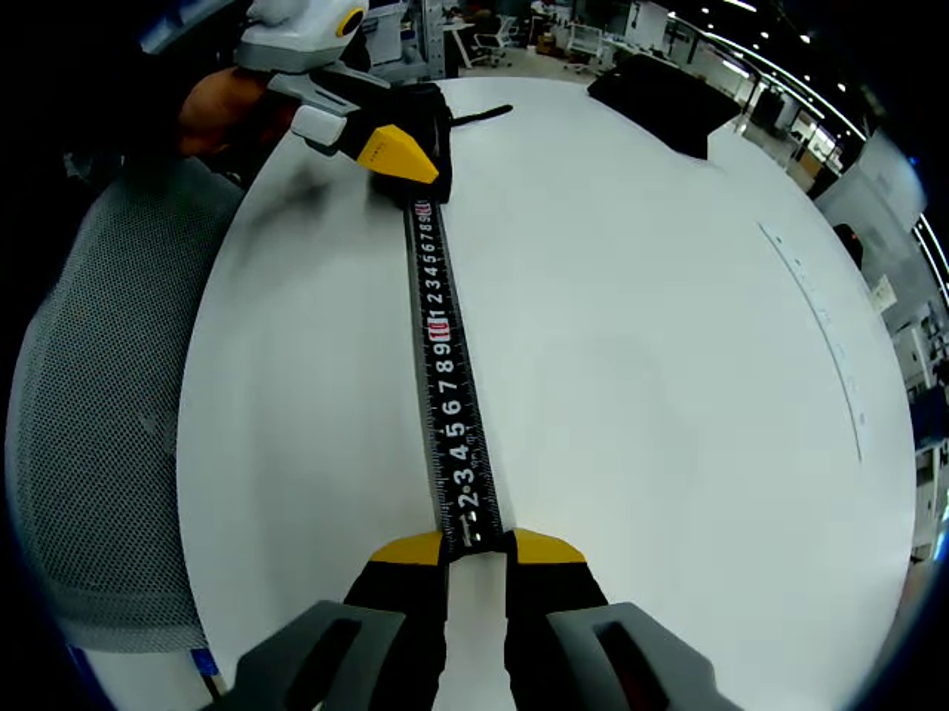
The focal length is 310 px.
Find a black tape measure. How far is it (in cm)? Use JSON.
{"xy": [460, 462], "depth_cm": 11.9}
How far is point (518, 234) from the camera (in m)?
0.19
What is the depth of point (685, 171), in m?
0.23
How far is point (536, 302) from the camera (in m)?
0.17
